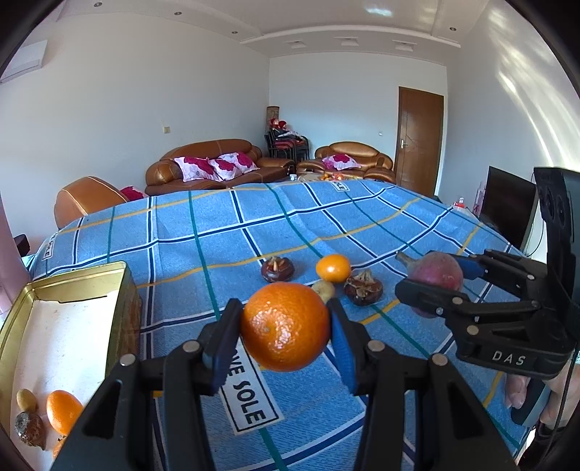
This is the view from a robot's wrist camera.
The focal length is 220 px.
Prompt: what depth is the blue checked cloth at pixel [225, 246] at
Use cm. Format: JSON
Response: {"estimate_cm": 32.1}

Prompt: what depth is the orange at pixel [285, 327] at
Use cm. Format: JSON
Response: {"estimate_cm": 9.5}

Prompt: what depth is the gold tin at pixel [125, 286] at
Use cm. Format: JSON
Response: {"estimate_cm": 17.5}

